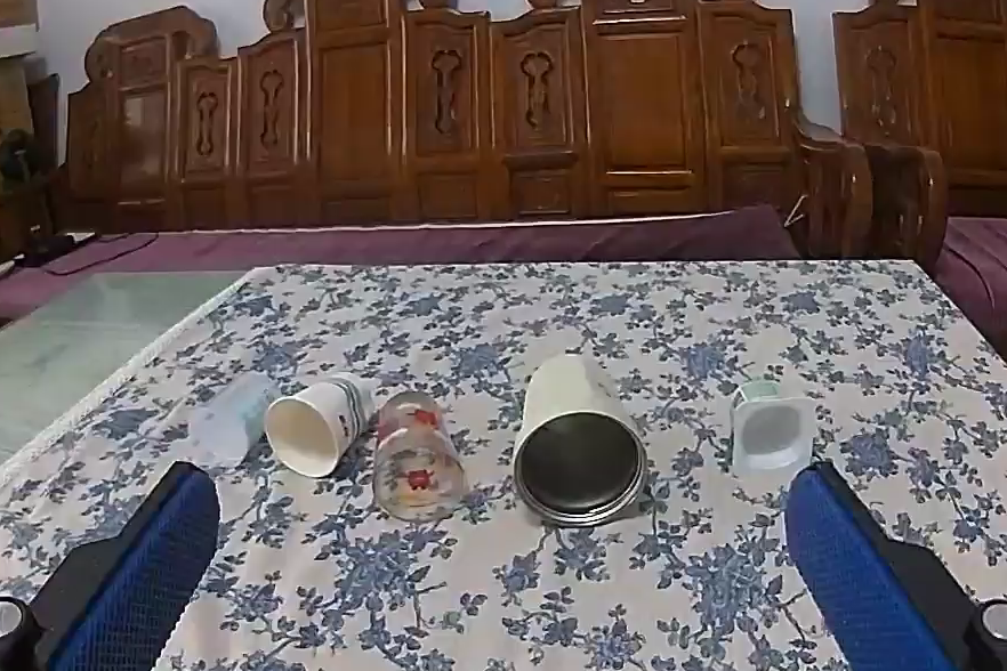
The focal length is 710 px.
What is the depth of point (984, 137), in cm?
132.6
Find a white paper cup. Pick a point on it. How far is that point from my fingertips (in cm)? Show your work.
Where the fingertips would meet: at (507, 470), depth ≈ 12.9 cm
White paper cup: at (312, 426), depth ≈ 53.6 cm
Ahead = object depth − fingertip depth = 53.6 − 12.9 = 40.7 cm
Right of the fingertips ≈ -15.1 cm
Down from the fingertips ≈ 8.2 cm
Straight-line distance = √(ahead² + right² + down²) = √(40.7² + (-15.1)² + 8.2²) = 44.2 cm
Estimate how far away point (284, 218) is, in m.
1.758
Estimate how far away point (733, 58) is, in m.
1.462
